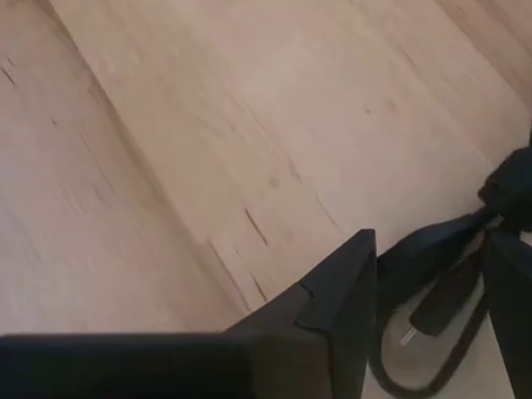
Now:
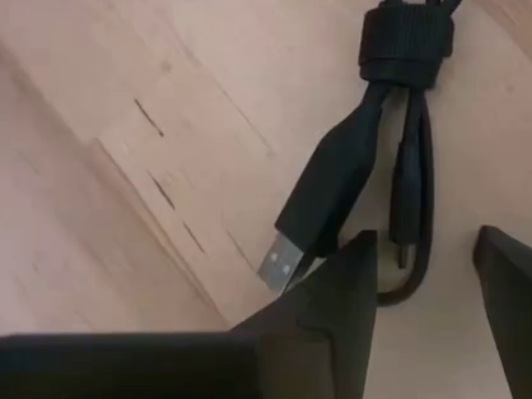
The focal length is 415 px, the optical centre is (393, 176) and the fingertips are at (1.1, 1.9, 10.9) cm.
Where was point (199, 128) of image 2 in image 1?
[298, 238]
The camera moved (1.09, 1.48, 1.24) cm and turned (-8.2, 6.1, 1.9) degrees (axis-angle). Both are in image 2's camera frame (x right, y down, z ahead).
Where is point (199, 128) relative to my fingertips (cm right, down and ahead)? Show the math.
In image 1: (298, 238)
Lens distortion: small
With the camera's turn undone = (298, 238) rotated by (8.2, -6.1, -1.9) degrees = (253, 183)
Parallax in y = 183 - 128 = 55 px
Pixels from centre = 183 - 176 = 7 px
Depth = (focal length * move down - pixels from centre * move ahead) / parallax = (415 * 1.48 - 7 * 1.24) / 55 = (614.2 - 8.68) / 55 = 605.52 / 55 = 11.0 cm
Right of the camera = (x - centre x) * depth / focal length = (199 - 393) * 11.0 / 415 = -5.1 cm
Down from the camera = (y - centre y) * depth / focal length = (128 - 176) * 11.0 / 415 = -1.3 cm
From the fingertips = (right, down, depth) - fingertips = (-5.1, -1.3, 11.0) - (1.1, 1.9, 10.9) = (-6.2, -3.2, 0.1) cm
Between the fingers? no
